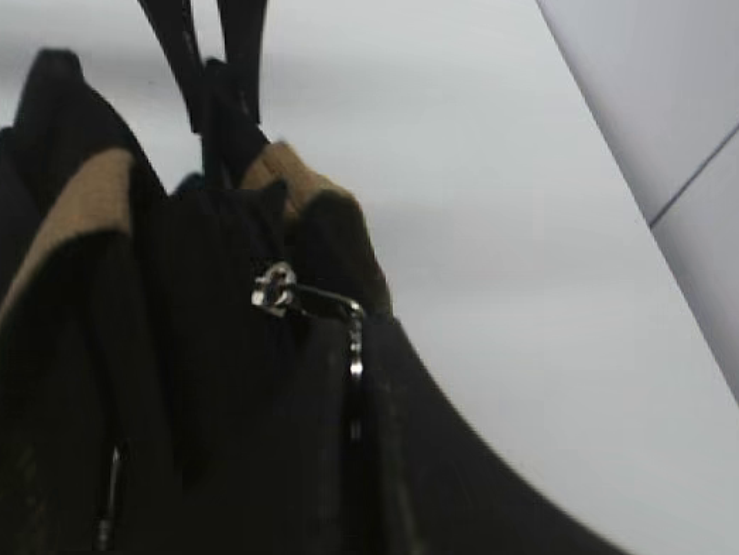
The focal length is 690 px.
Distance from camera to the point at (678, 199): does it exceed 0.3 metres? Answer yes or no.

Yes.

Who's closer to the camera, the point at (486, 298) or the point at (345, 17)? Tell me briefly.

The point at (486, 298), by the look of it.

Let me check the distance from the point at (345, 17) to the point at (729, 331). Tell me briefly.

~0.349 metres

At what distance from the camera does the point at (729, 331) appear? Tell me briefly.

Approximately 0.425 metres.

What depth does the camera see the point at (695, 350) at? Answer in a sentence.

The depth is 0.407 metres.

